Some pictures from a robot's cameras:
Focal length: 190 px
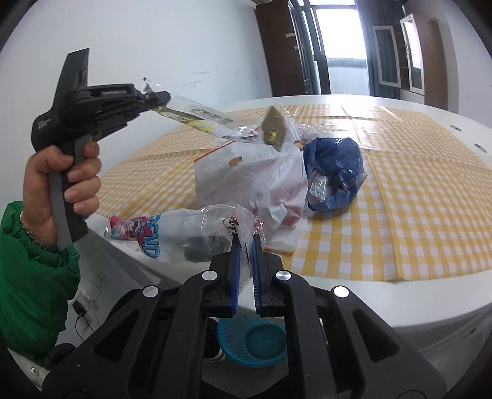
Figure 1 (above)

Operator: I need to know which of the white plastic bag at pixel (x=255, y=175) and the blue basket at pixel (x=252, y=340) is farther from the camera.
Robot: The blue basket
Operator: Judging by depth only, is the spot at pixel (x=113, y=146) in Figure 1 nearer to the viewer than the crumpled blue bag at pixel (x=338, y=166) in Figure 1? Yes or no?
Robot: No
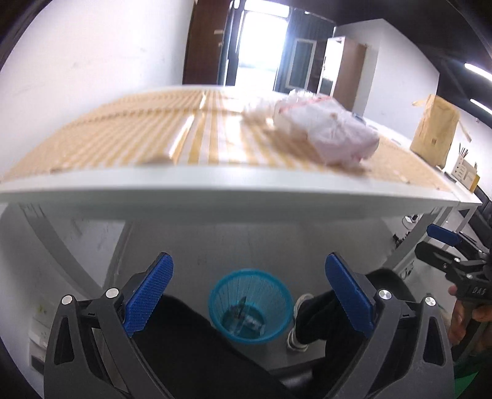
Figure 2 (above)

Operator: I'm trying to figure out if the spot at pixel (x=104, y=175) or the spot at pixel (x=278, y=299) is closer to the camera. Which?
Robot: The spot at pixel (x=104, y=175)
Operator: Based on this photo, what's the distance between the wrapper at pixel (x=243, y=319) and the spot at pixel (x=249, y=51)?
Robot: About 397.8 centimetres
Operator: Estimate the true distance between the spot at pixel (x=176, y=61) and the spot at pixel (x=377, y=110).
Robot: About 269.6 centimetres
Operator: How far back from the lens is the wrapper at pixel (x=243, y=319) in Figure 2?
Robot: About 69.6 centimetres
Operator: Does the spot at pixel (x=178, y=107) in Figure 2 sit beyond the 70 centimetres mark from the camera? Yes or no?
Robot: No
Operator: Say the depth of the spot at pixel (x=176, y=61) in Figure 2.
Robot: About 147.3 centimetres
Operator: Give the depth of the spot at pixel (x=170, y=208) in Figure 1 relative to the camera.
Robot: About 27.4 centimetres
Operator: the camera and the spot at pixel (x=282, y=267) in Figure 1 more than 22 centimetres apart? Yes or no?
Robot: No
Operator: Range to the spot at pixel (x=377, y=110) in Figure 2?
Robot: About 200.8 centimetres
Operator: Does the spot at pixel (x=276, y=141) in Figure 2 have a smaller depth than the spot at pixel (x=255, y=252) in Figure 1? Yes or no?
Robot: No
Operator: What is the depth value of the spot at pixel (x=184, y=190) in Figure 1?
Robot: About 31.1 centimetres
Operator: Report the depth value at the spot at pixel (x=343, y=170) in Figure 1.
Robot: About 18.8 centimetres
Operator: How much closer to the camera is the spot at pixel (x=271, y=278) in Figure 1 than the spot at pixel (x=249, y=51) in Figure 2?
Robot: 266.7 centimetres
